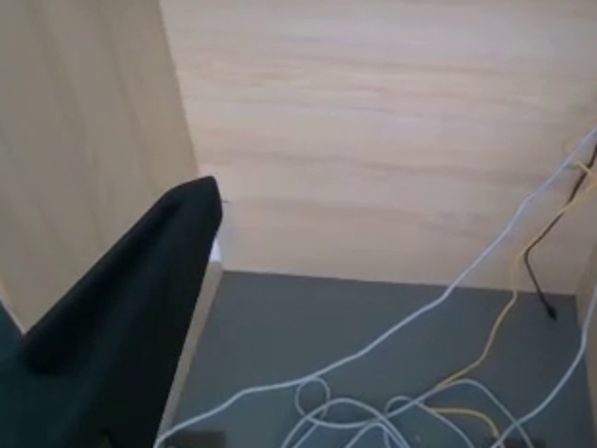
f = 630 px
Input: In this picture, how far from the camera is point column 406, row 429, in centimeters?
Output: It's 116.8cm away.
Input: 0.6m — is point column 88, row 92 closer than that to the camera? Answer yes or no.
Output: no
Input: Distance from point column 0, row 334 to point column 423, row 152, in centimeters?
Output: ~86.8cm
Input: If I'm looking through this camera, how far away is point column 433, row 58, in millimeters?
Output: I'd estimate 973mm.
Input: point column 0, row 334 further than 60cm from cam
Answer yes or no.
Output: yes
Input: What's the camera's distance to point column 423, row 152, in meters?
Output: Estimated at 1.108m.
